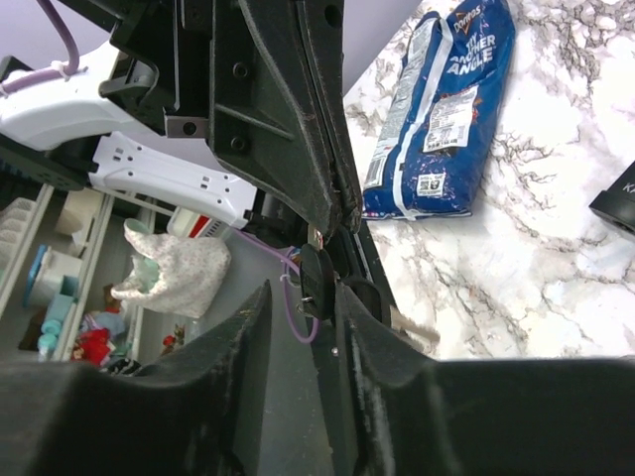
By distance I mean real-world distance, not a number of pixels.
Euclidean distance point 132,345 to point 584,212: 217.9 cm
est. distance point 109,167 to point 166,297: 43.3 cm
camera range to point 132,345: 204.3 cm
